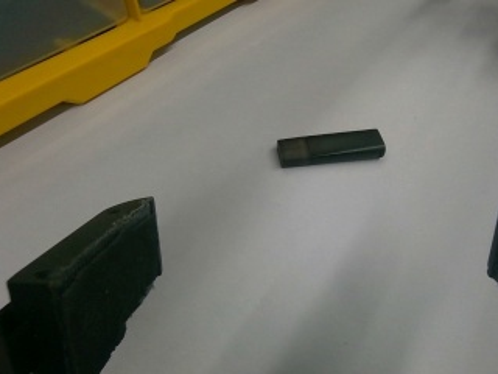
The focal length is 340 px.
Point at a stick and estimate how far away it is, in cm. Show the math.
Position in the image: (330, 148)
Edge pixels: (277, 153), (384, 143)
Span in pixels = √((384 − 277)² + (153 − 143)²) = 107 px
Physical span ≈ 6.2 cm
Distance = focal length × physical span ÷ span in pixels = 340 × 6.2 ÷ 107 = 19.7 cm
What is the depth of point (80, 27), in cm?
18.9
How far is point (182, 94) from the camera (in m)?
0.215
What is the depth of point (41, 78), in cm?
17.4
